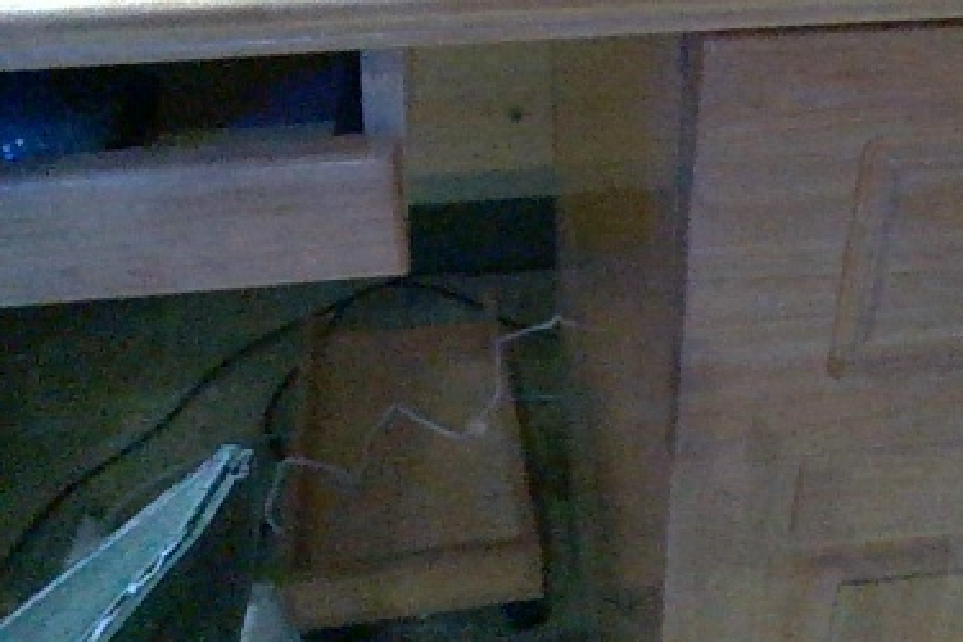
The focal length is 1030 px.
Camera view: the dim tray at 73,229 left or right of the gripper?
Left

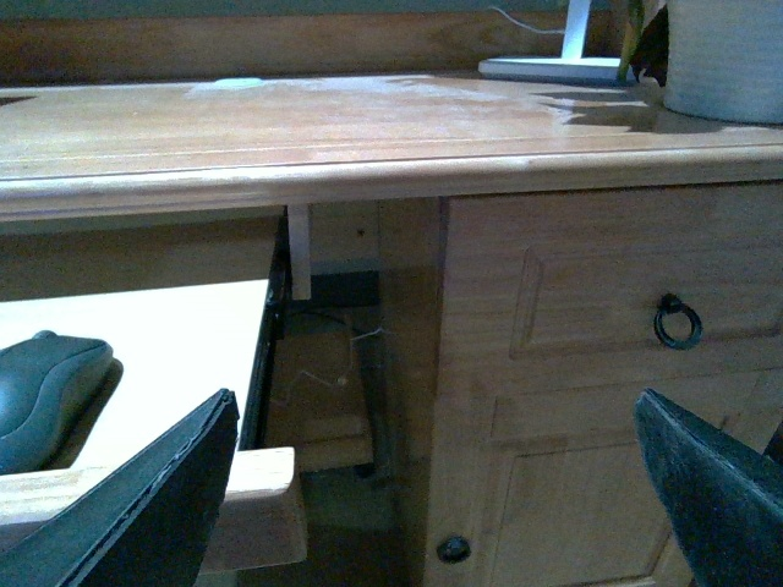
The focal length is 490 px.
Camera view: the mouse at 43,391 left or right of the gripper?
Left

